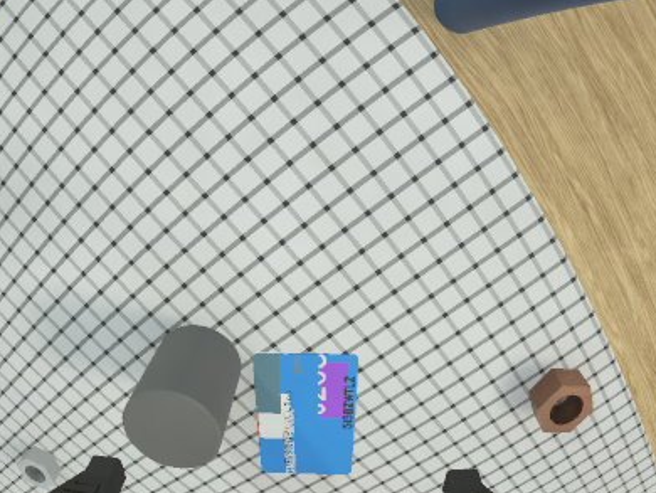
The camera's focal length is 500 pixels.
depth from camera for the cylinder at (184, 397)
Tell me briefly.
Roughly 19cm.
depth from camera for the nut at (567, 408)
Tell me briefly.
Roughly 25cm.
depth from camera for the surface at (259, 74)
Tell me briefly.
Roughly 20cm.
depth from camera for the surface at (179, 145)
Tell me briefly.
Roughly 21cm.
